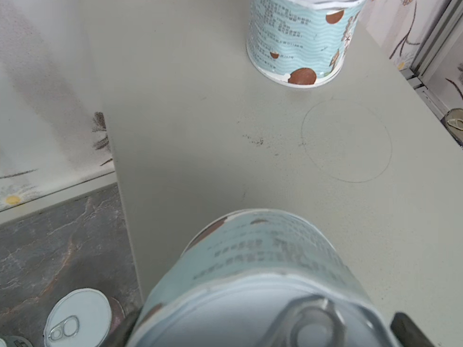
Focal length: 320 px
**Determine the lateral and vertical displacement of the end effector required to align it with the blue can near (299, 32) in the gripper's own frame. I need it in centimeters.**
2.1cm right, 6.0cm up.

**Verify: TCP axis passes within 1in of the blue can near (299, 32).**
Nope.

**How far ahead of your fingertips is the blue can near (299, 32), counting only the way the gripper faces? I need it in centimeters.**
13.3cm.

